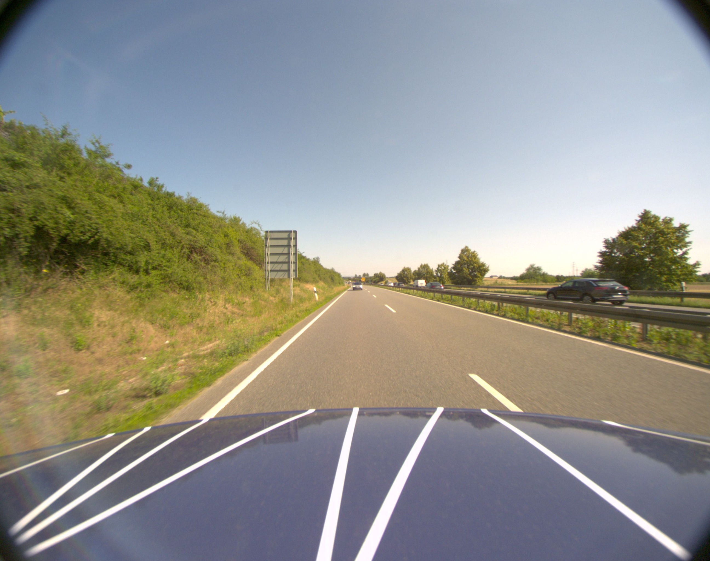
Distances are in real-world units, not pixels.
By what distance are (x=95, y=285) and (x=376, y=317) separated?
31.1 ft

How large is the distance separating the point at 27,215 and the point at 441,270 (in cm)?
6571

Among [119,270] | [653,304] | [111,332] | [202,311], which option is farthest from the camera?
[653,304]

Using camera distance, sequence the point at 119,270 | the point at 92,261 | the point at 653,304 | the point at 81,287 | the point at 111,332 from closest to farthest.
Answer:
the point at 111,332
the point at 81,287
the point at 92,261
the point at 119,270
the point at 653,304

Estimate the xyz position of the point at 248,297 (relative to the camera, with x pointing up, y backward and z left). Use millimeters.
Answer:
(-805, -14562, 6296)

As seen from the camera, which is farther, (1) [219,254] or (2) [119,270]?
(1) [219,254]

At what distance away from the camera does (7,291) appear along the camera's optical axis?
5.17 metres

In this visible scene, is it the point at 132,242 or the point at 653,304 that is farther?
the point at 653,304

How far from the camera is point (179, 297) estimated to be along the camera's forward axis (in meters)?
9.74

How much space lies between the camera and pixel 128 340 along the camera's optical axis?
6.20 meters

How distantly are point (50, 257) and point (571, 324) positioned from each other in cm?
1605

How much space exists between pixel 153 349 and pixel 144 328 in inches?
46.5

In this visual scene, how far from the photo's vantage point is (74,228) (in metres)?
5.92

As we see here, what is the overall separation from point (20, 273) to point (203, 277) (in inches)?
226

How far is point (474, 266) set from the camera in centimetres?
4787

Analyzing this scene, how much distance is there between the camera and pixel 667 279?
57.5 ft

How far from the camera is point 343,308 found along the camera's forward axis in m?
15.3

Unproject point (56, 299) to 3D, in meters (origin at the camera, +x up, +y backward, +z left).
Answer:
(-0.39, -5.80, 6.97)

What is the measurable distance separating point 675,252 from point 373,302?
867 inches

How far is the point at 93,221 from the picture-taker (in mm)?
5606

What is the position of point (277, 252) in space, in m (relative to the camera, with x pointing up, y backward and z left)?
(2.36, -18.95, 5.99)

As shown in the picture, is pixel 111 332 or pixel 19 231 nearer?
pixel 19 231

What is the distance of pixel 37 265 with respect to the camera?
6213 mm
